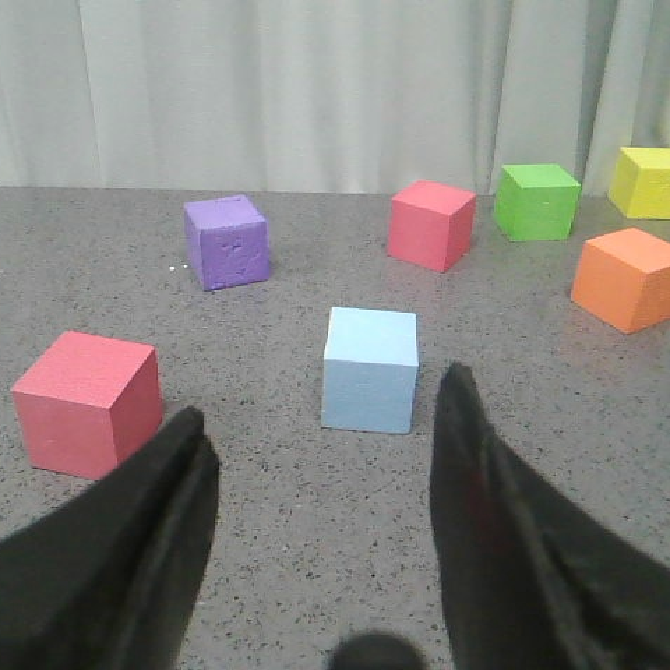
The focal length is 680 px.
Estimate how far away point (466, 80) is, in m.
0.730
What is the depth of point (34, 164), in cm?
76.4
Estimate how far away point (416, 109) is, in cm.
74.5
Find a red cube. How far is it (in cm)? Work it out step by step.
Pixel: (87, 401)
Edge pixels: (74, 474), (99, 336)
Apparent span = sqrt((99 - 74)**2 + (474 - 336)**2) = 140 px
True span ~ 8.3 cm
Distance from the camera = focal length * true span / apparent span = 680 * 8.3 / 140 = 40.3 cm
